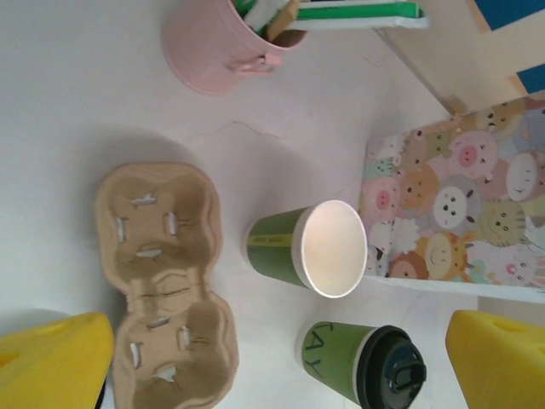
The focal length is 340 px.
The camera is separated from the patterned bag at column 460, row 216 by 374 mm.
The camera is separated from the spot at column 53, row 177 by 262 mm.
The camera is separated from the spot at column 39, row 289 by 250 mm.
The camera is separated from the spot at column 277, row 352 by 386 mm.
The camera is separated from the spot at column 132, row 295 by 255 mm.
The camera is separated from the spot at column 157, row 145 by 317 mm.
